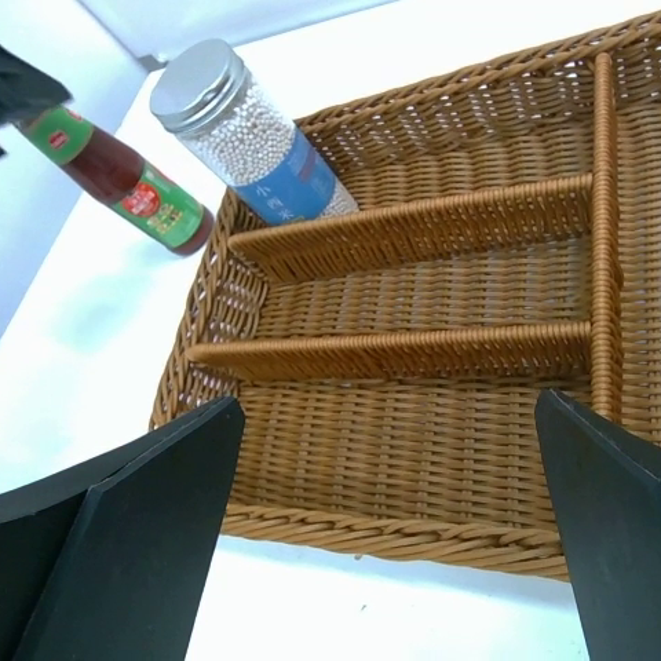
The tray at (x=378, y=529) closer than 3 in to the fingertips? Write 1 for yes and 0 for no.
0
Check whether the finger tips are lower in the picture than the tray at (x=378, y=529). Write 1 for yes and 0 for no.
0
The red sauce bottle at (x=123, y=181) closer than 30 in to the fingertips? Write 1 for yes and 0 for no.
1
